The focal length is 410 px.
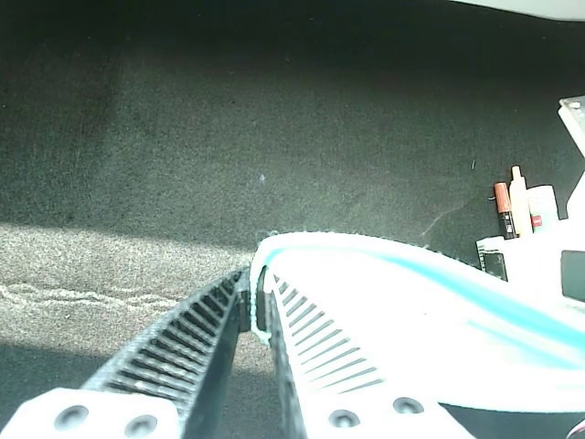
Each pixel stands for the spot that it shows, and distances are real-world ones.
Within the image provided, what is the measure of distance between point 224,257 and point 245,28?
167 millimetres

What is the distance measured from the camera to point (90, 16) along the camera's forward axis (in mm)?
298

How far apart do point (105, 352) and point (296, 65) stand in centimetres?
24.0

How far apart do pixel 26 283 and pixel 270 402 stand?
18.3 cm

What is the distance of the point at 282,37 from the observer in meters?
0.30

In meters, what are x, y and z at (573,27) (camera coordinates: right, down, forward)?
(0.213, -0.151, 0.314)

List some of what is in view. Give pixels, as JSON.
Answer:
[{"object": "pouch", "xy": [411, 303]}]

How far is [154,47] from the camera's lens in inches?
11.73

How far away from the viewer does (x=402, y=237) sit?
0.961 feet

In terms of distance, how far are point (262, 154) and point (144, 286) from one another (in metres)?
0.12

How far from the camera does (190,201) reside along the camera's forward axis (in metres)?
0.29

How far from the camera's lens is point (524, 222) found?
291 mm

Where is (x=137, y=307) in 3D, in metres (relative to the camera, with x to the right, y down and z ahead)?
(-0.106, 0.056, 0.281)

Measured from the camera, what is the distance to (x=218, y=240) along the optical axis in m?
0.29

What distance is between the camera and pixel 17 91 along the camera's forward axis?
0.29 m
